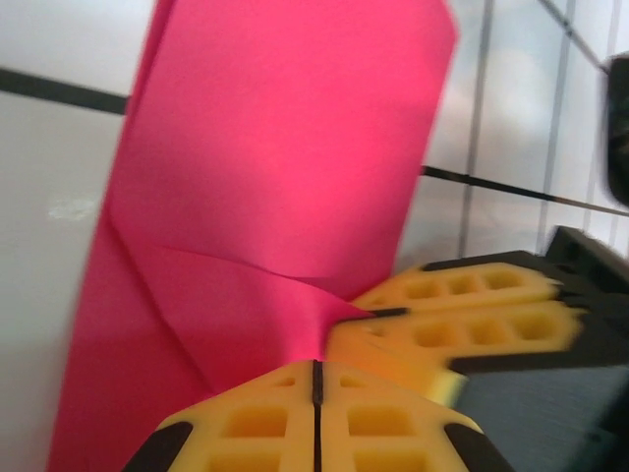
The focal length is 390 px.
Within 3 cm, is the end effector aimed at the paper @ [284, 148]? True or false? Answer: false
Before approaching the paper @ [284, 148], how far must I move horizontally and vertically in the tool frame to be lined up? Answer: To line the gripper up with the paper @ [284, 148] in its own frame, it should move 0.9 cm left and 4.8 cm up.
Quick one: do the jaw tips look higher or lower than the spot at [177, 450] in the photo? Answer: The jaw tips are higher in the photo.
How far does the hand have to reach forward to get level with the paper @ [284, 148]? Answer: Moving straight along its axis, the tool tip reaches the level of the paper @ [284, 148] after 3.4 cm.
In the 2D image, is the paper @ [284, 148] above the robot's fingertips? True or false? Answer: True.
